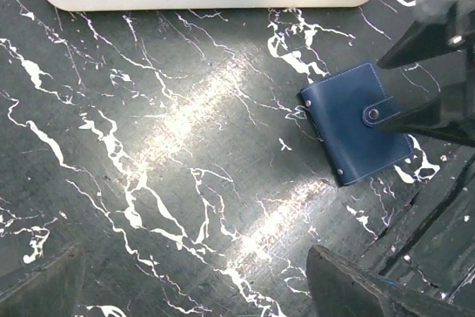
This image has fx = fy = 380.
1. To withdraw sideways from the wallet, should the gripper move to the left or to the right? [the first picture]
left
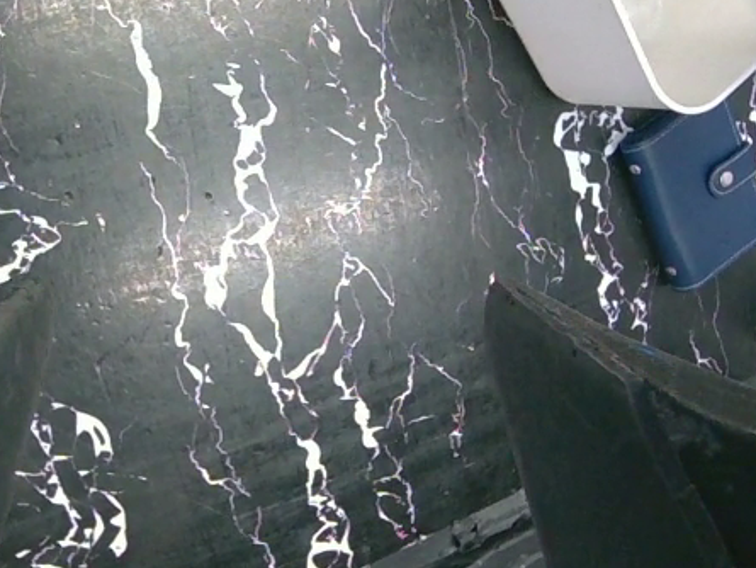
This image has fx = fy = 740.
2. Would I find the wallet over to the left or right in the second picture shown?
right
